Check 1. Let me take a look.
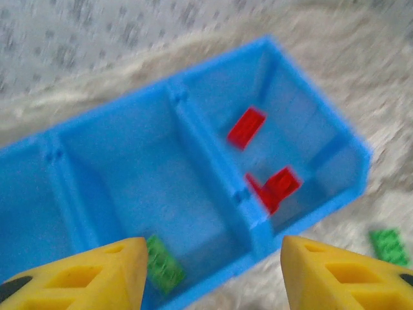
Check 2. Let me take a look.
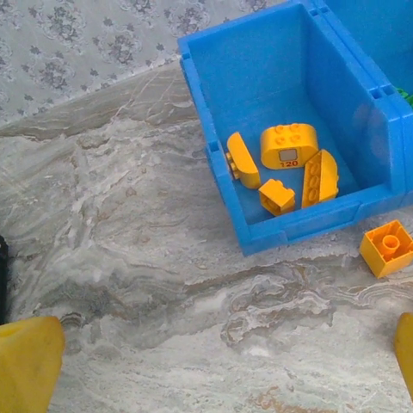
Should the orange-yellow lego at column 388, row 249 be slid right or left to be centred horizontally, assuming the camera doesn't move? Left.
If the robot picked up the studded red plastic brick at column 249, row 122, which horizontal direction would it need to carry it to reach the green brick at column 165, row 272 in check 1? Left.
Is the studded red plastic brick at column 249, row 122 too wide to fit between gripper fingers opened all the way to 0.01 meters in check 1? Yep.
